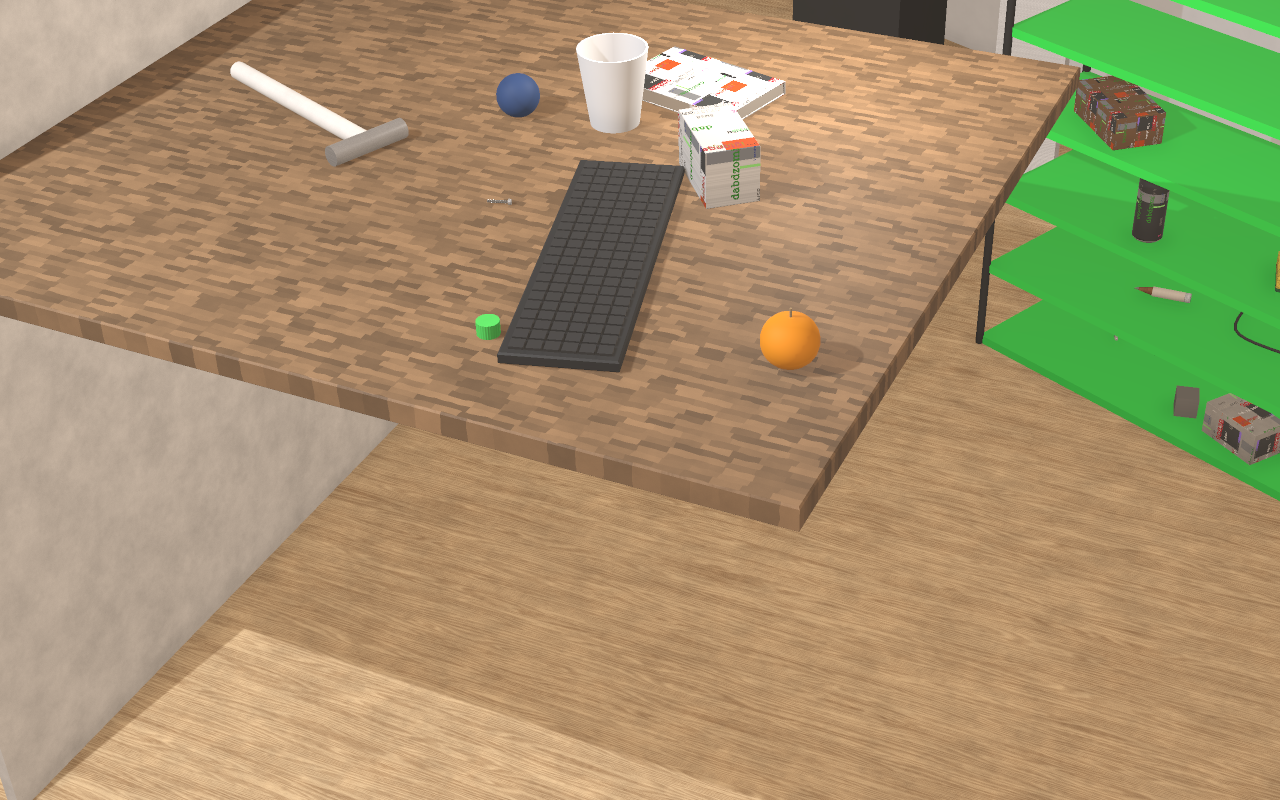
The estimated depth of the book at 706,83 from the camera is 7.9 feet.
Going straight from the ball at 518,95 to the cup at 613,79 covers 0.4 feet.
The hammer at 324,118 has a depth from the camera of 7.7 feet.
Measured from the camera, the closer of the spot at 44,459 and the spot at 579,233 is the spot at 579,233.
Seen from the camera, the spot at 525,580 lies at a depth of 10.0 feet.
